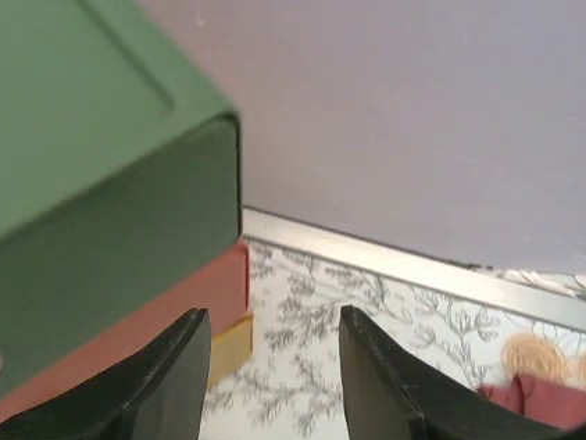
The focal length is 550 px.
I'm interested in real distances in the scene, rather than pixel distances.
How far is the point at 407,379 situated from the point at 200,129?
0.08m

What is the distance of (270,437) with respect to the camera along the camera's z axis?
0.30m

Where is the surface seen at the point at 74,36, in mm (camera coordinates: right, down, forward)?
(-59, -49, 148)

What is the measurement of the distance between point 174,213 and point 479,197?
23.6 centimetres

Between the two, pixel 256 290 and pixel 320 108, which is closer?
pixel 320 108

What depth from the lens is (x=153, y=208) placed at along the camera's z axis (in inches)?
5.63

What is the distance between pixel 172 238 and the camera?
15.7 cm

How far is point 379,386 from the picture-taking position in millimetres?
91

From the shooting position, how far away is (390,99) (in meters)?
0.29

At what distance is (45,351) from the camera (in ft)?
0.50

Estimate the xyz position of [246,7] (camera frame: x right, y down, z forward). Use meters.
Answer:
(-0.023, -0.102, 0.267)

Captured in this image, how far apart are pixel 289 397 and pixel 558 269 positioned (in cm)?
20.6

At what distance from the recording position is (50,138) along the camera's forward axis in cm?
13.1

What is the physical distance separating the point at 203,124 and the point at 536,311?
30.4cm

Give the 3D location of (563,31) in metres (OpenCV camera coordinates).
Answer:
(0.111, -0.078, 0.231)

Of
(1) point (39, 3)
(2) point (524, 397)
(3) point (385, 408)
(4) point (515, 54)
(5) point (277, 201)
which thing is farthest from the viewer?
(5) point (277, 201)

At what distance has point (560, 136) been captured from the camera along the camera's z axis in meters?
0.28

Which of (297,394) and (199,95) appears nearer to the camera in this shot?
(199,95)

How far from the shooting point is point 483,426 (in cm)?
6.9

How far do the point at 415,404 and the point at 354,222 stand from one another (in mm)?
305

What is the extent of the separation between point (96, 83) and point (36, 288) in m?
0.05

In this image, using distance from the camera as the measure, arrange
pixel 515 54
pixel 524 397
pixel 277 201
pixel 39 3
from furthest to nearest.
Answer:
pixel 277 201
pixel 524 397
pixel 515 54
pixel 39 3

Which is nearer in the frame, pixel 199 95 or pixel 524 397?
pixel 199 95
